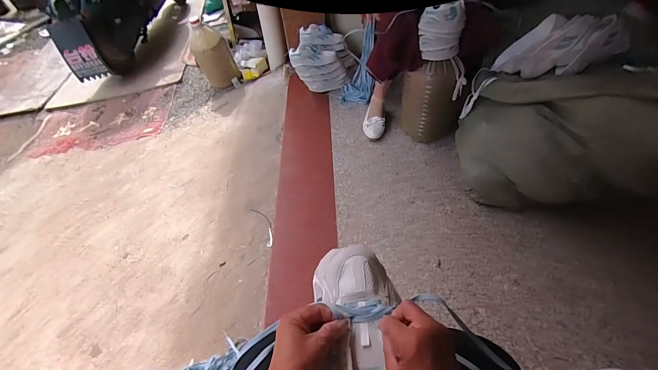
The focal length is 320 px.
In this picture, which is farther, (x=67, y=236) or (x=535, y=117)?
(x=67, y=236)

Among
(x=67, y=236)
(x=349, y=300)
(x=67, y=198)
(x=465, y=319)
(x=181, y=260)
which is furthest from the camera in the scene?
(x=67, y=198)

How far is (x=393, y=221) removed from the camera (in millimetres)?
1047

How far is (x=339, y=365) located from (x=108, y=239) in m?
1.200

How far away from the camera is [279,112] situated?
149.4cm

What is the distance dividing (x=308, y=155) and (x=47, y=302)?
103.8 cm

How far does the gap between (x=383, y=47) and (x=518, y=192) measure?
0.637 metres

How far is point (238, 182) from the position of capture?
1.264m

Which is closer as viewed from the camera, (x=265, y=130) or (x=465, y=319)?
(x=465, y=319)

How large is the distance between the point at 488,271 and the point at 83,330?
1.237 m

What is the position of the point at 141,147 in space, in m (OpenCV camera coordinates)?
(-0.918, -0.183, 1.551)

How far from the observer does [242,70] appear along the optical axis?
1791 millimetres

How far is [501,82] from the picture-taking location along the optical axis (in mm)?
1012

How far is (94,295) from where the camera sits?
3.470 ft

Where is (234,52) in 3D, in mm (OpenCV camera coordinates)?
(-553, -777, 1868)

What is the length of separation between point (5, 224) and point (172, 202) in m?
0.745

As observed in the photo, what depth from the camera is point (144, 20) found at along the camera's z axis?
199.5cm

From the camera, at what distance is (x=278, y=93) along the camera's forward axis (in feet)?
5.236

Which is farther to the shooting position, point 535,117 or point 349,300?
point 535,117

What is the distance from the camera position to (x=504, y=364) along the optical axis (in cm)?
41.7

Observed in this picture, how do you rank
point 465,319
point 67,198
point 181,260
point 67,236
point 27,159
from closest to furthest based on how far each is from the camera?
point 465,319 → point 181,260 → point 67,236 → point 67,198 → point 27,159

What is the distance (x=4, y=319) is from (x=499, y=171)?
5.512 ft

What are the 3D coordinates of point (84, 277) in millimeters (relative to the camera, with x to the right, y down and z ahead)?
(-861, 325, 1118)
